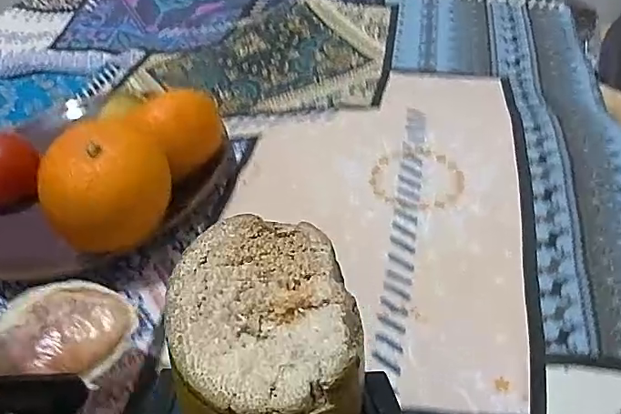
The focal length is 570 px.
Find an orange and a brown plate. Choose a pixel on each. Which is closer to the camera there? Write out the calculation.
Orange: at (104, 186), depth ≈ 24.5 cm
Brown plate: at (13, 247), depth ≈ 31.6 cm
Comparison: 24.5 < 31.6
Closer to the camera: orange
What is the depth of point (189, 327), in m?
0.094
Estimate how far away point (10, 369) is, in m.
0.188
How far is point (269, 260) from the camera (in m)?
0.100
